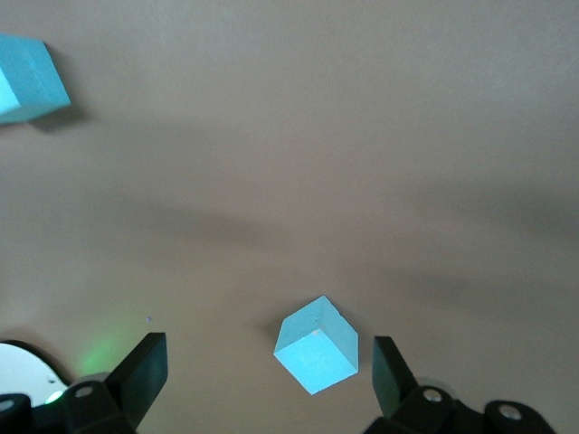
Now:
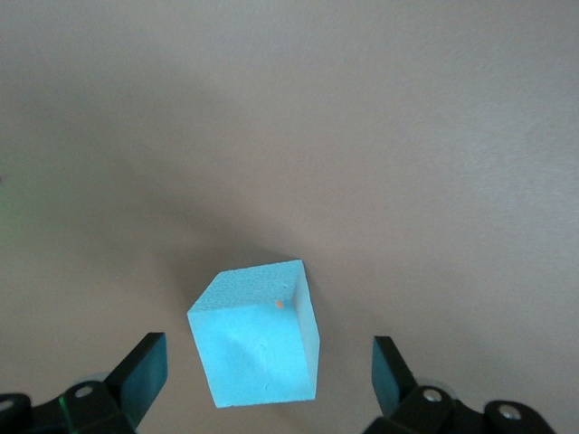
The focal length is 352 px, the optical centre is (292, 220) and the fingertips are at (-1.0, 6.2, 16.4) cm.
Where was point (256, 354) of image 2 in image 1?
[317, 363]
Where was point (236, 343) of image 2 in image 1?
[305, 361]
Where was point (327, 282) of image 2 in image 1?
[352, 301]
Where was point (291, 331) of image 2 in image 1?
[329, 345]
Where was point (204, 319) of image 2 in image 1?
[283, 354]
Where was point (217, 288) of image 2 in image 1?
[284, 332]
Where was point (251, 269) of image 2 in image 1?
[298, 312]
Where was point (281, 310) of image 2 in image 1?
[318, 335]
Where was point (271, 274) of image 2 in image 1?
[309, 312]
